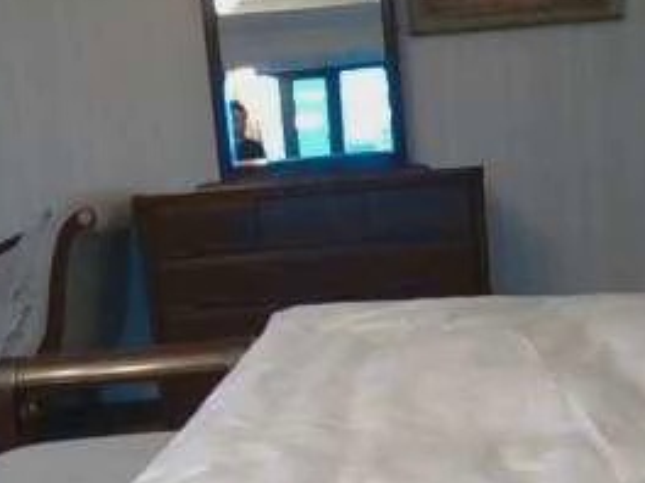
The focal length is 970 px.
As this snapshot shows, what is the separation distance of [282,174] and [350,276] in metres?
0.63

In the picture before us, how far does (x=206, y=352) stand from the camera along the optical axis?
1.78 m

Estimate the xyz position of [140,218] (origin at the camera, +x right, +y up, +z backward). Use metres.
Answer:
(-0.592, 0.070, -3.267)

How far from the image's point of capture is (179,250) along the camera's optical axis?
10.714ft

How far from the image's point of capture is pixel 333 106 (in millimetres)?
3675

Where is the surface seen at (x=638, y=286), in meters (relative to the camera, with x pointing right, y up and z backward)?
(1.236, -0.174, -3.684)

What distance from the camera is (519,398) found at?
929mm

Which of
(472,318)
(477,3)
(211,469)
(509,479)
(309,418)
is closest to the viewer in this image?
(509,479)

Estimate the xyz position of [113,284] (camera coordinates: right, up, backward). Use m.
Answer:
(-0.721, -0.154, -3.438)

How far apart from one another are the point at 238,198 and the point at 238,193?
0.02m

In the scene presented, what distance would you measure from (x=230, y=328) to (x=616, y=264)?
1518mm

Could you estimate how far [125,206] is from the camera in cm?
327.5

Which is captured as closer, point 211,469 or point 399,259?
point 211,469

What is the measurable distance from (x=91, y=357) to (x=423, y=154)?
2.12m

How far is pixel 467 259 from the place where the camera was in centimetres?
321.9

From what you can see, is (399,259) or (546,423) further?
(399,259)

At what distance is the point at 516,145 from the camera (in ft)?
12.08

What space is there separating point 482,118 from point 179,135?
1.14 metres

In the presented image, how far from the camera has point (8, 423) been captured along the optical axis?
5.777 feet

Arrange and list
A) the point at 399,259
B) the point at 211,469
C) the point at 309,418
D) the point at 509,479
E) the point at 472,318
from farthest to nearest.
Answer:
the point at 399,259 > the point at 472,318 > the point at 309,418 > the point at 211,469 > the point at 509,479

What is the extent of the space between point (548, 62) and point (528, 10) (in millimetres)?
200

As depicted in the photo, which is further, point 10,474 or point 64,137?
point 64,137

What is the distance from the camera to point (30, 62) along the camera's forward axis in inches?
147.61
